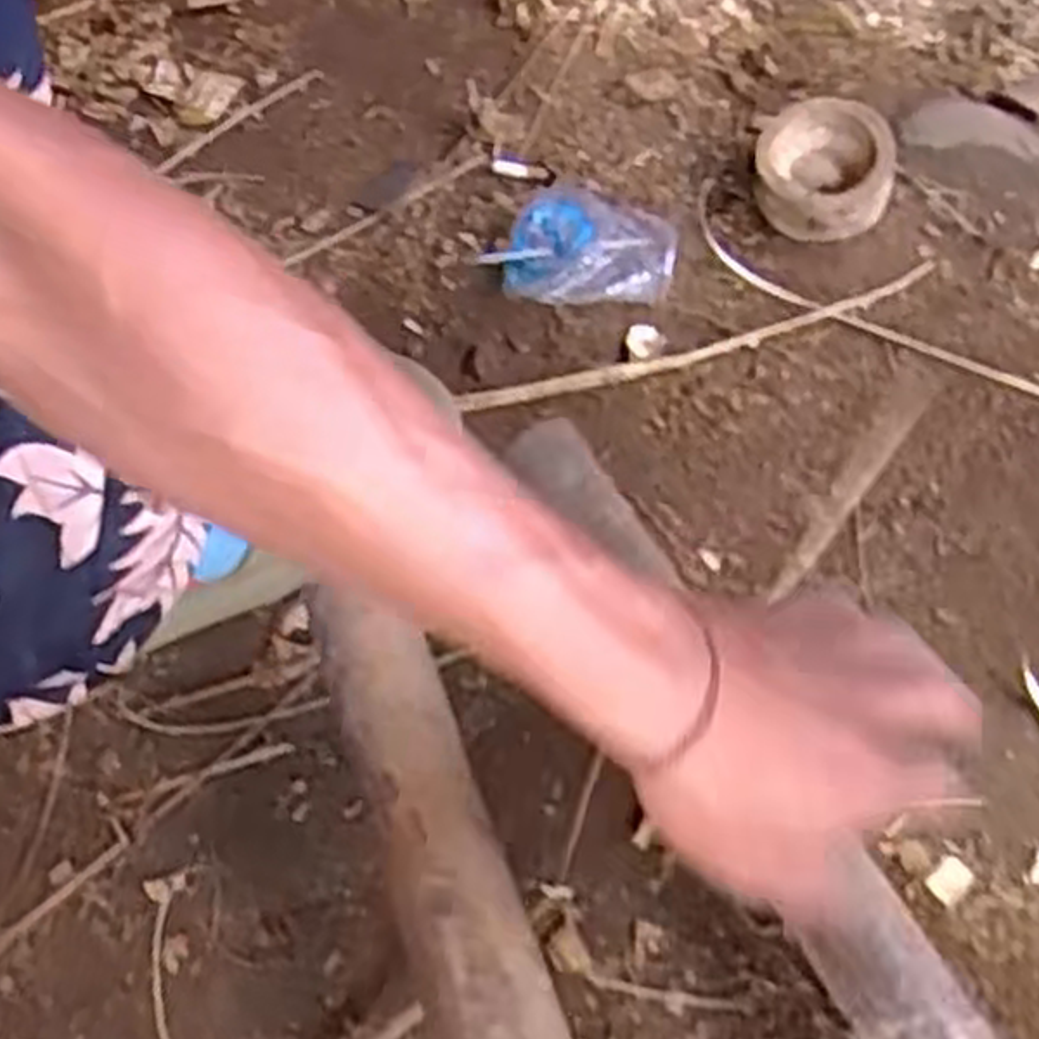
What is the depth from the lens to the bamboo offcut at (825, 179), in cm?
73.8
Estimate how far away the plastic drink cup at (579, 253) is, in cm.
71.2
